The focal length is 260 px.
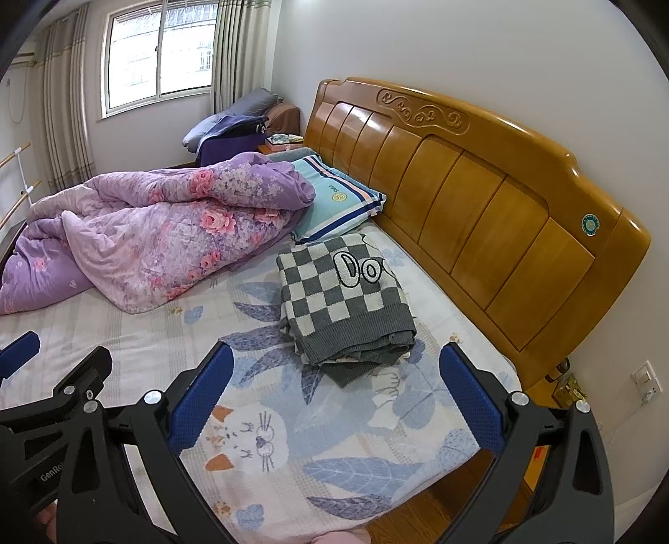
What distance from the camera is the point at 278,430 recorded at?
1.498 ft

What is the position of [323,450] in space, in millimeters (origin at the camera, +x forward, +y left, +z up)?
(431, 23, -357)

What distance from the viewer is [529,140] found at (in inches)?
17.86

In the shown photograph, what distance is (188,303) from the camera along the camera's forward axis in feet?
2.13

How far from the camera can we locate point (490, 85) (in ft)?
1.79

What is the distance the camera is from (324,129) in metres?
1.28

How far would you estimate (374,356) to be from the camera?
529mm

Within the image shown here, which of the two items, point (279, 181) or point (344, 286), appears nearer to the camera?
point (344, 286)

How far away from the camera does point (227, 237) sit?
701 millimetres

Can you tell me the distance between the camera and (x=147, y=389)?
426 mm

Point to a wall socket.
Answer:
(646, 383)

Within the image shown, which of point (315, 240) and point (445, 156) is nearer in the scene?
point (445, 156)

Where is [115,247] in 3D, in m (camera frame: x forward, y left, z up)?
(0.609, 0.709, 0.084)

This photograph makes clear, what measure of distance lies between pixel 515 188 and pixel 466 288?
1.103 feet

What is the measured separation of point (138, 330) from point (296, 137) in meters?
1.70

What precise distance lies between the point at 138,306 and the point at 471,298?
0.99 metres

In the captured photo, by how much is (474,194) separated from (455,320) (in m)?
0.38

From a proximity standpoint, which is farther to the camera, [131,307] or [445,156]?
[445,156]
